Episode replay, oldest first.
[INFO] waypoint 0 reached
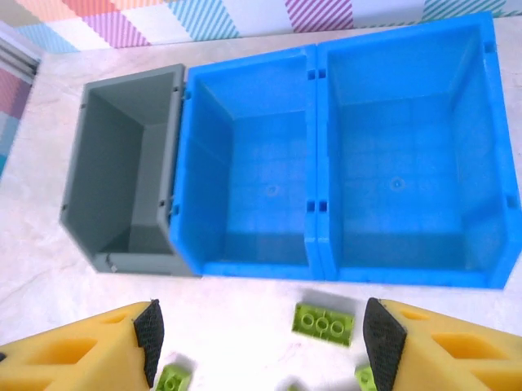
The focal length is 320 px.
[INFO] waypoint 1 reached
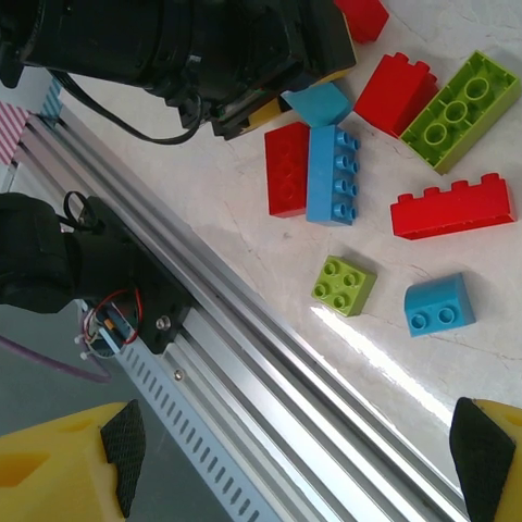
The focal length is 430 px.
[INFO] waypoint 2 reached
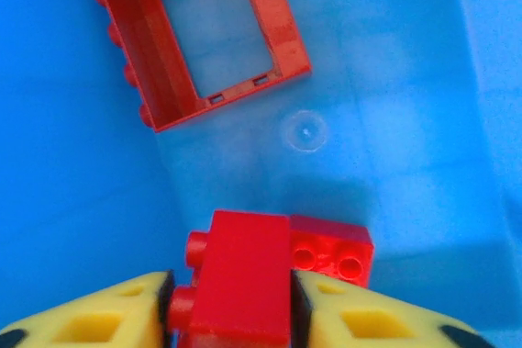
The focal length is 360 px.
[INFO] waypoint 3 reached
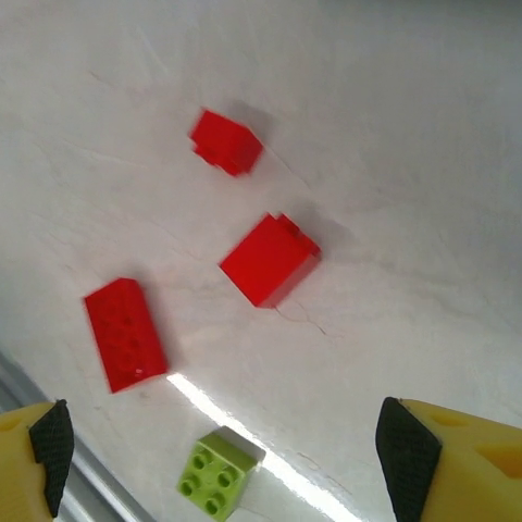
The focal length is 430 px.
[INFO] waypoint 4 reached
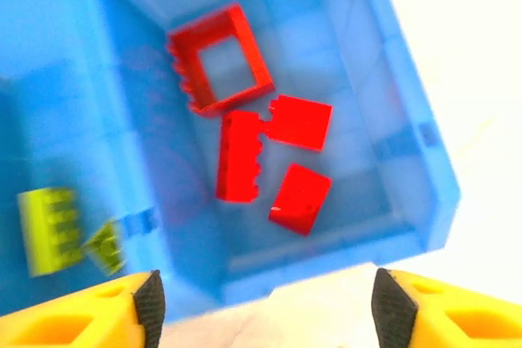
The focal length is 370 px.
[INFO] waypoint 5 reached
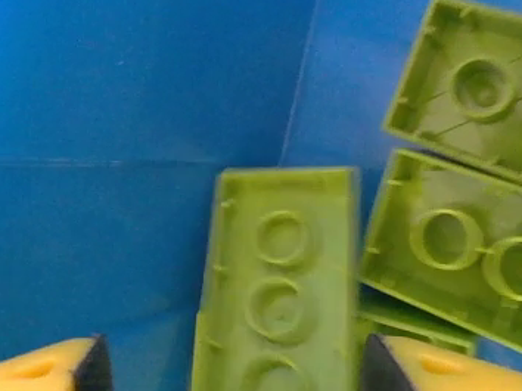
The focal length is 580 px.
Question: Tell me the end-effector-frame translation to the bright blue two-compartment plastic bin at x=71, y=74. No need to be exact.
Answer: Expressed in the hand's own frame, the displacement to the bright blue two-compartment plastic bin at x=71, y=74 is 0.03 meters to the left, 0.04 meters up and 0.02 meters forward.

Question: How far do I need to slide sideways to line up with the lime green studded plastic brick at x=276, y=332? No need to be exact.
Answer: The lateral shift required before the jaws line up with the lime green studded plastic brick at x=276, y=332 is 0.01 meters to the right.

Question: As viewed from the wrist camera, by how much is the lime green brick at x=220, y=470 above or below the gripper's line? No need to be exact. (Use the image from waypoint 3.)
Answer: To line the gripper up with the lime green brick at x=220, y=470 in its own frame, it must move 0.12 meters down.

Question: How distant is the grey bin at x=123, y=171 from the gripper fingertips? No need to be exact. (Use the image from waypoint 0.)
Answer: Distance from the fingertips to the grey bin at x=123, y=171: 0.44 meters.

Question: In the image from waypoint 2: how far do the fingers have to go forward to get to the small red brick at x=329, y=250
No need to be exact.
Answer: The forward distance from the fingertips along the tool axis to the small red brick at x=329, y=250 is 0.04 meters.

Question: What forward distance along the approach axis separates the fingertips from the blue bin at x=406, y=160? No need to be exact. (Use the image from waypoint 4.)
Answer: The forward distance from the fingertips along the tool axis to the blue bin at x=406, y=160 is 0.11 meters.

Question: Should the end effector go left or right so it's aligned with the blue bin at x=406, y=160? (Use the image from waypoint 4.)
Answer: In the photo, the blue bin at x=406, y=160 is found to the right of the gripper.

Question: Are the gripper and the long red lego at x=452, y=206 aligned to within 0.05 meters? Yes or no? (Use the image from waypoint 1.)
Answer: no

